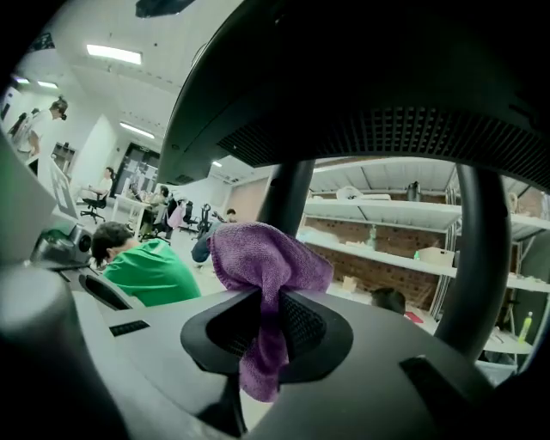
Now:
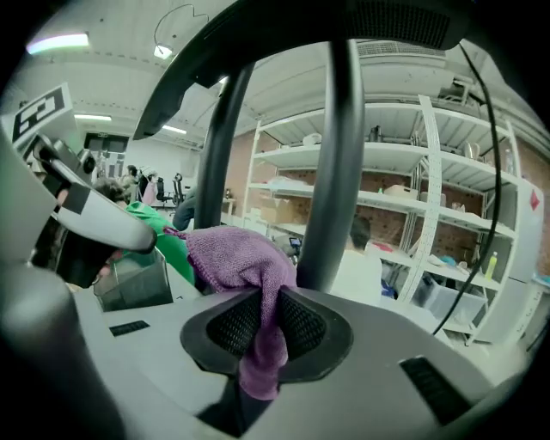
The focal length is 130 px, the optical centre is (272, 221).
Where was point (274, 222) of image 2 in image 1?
hidden
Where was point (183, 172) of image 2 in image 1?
[213, 200]
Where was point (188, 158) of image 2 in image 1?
[220, 188]
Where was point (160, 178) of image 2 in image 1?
[190, 202]
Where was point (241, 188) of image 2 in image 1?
hidden
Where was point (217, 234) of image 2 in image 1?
moved
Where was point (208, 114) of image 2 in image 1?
hidden
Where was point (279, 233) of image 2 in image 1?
hidden
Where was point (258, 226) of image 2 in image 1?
hidden
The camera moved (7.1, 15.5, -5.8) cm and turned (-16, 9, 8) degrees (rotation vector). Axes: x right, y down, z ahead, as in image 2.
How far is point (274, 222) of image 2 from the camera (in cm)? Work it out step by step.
Same point in image 1: hidden, so can't triangulate
Depth ≈ 131.1 cm
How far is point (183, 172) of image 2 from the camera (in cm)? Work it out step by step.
Same point in image 1: (213, 200)
Lens distortion: too large to triangulate
Depth ≈ 397.0 cm
